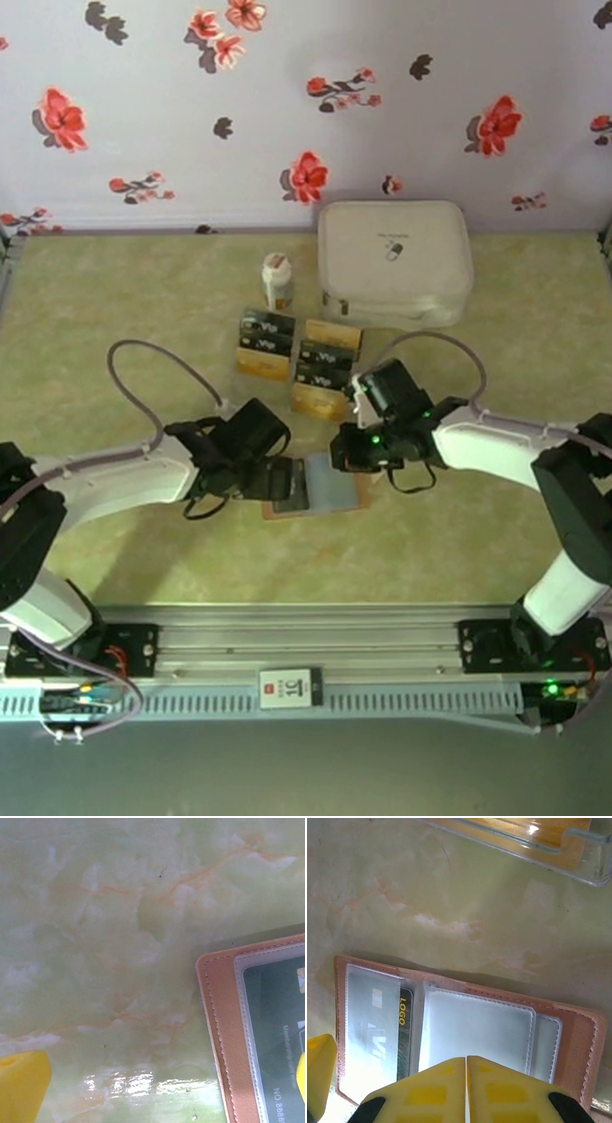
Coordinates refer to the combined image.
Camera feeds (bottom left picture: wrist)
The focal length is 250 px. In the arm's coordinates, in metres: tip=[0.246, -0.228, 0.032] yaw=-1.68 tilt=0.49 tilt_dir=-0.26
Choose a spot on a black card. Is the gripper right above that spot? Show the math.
Black card: pixel (298, 1015)
Going straight down, the gripper lands at: (170, 1034)
Error right in the picture: about 0.055 m
Error up in the picture: about 0.011 m
Picture right, in the arm's axes = (cos(yaw), sin(yaw)) = (cos(-1.68), sin(-1.68)) = (-0.109, -0.994)
Picture up, in the arm's axes = (-sin(yaw), cos(yaw)) = (0.994, -0.109)
Move = error right * picture right + error up * picture up = 0.055 * (-0.109, -0.994) + 0.011 * (0.994, -0.109) = (0.005, -0.056) m
Goal = tip + move = (0.246, -0.228) + (0.005, -0.056) = (0.251, -0.284) m
Length of the move = sqrt(0.005^2 + (-0.056)^2) = 0.056 m
Lined up (within 0.02 m)? 0.056 >= 0.02, so no
